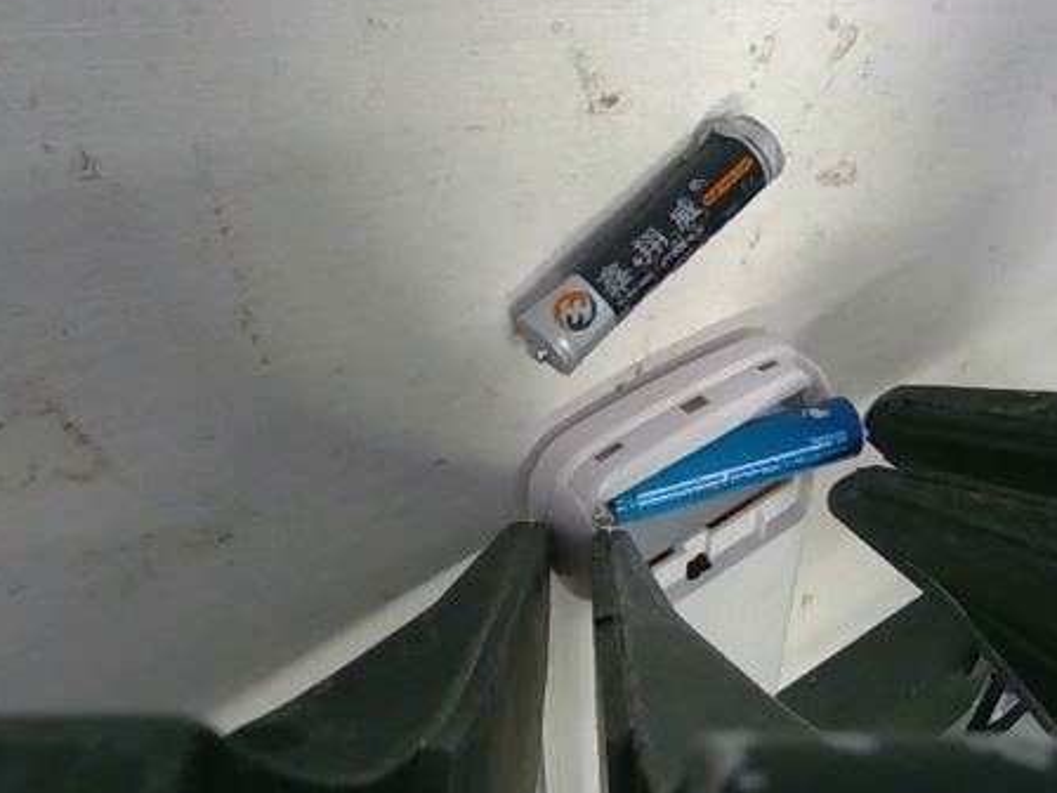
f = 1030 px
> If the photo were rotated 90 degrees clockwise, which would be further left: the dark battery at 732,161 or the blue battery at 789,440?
the blue battery
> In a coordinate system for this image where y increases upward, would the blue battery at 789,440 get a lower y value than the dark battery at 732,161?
yes
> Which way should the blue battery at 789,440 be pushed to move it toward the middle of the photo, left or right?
left
